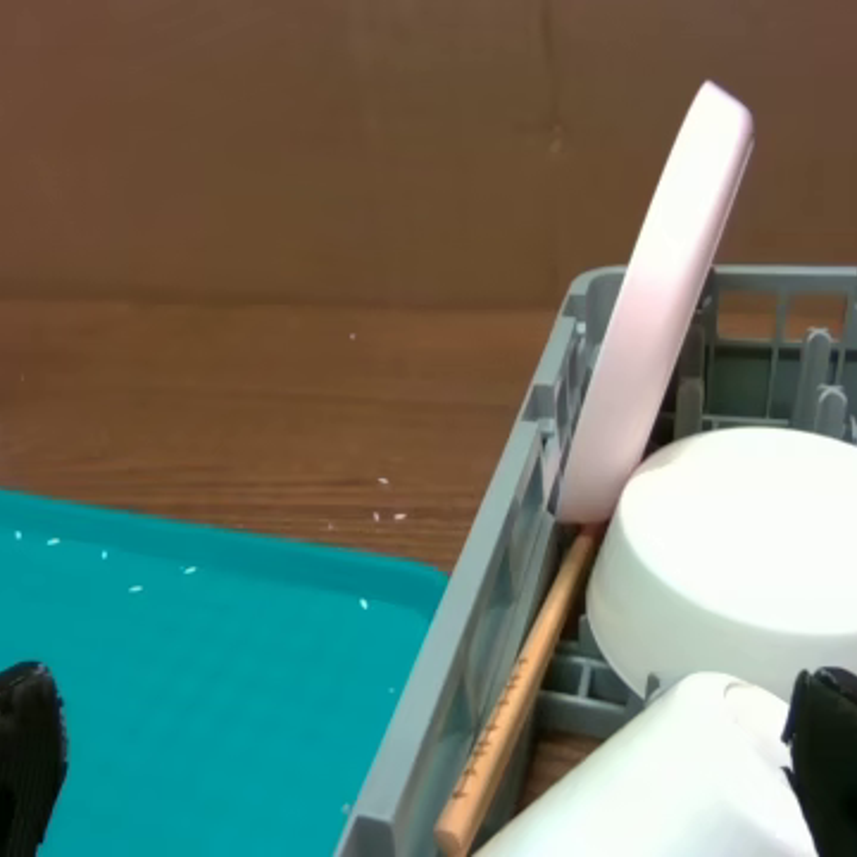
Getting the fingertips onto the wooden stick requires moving 1.0 centimetres right, 8.7 centimetres down and 5.6 centimetres forward.
